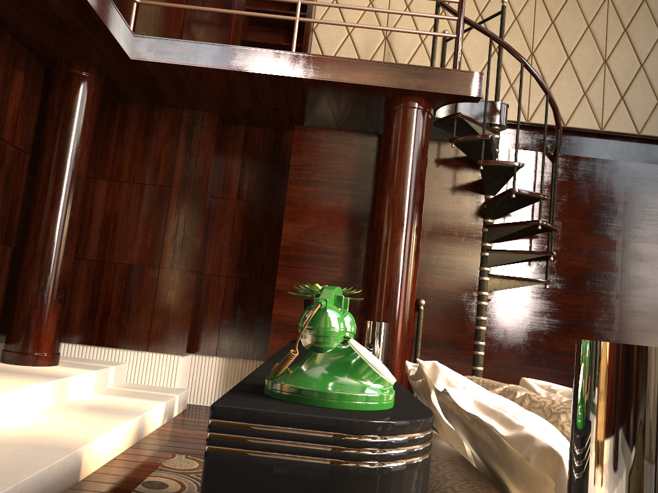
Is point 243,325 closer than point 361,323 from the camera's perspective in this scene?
No

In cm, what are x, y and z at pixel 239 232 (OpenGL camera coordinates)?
(-70, 11, -445)

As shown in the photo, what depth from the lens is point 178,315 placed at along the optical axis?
4.13 meters

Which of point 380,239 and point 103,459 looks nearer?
point 103,459

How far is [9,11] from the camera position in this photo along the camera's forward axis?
121 inches

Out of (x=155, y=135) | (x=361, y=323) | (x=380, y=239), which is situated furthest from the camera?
(x=155, y=135)

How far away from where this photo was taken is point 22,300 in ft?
11.3

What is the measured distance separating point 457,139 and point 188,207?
1989 millimetres

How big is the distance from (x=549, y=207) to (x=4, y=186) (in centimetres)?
353

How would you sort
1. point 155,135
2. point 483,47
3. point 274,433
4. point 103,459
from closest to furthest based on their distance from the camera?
point 274,433 < point 103,459 < point 155,135 < point 483,47

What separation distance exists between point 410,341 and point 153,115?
254 centimetres

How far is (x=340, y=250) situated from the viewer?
3890mm

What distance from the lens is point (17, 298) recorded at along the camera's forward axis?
3456mm

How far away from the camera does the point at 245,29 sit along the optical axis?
4.53 metres

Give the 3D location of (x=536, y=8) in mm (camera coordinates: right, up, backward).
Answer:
(1726, 1977, -4731)

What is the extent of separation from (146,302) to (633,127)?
406 centimetres

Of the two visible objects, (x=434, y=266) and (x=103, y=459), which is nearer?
(x=103, y=459)

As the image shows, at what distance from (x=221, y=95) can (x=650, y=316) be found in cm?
331

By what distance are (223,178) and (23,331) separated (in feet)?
5.93

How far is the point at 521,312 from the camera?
3.86 meters

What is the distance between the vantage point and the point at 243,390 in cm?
65

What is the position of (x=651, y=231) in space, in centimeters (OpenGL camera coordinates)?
(223, 10, -394)

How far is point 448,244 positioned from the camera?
3905mm
